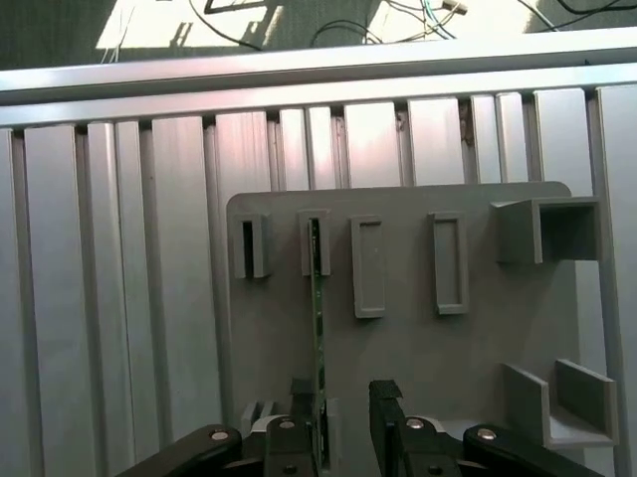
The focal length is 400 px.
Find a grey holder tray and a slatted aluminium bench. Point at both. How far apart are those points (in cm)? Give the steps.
Grey holder tray: at (418, 349), depth ≈ 23.3 cm
Slatted aluminium bench: at (119, 297), depth ≈ 24.2 cm
Difference in the image plane ≈ 18.4 cm
Depth difference = 24.2 - 23.3 = 0.9 cm
Straight-line distance = sqrt(difference in the image plane^2 + depth difference^2) = sqrt(18.4^2 + 0.9^2) = 18.4 cm
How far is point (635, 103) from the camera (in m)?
0.243
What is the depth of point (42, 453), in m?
0.241
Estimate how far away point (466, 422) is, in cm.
23.1
